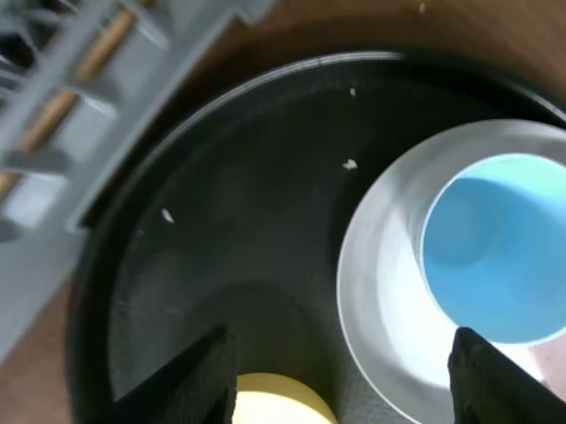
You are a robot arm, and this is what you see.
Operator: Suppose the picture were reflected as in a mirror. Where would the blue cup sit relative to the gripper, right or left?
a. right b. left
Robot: b
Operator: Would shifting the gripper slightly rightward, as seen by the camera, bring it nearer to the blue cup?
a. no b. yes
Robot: b
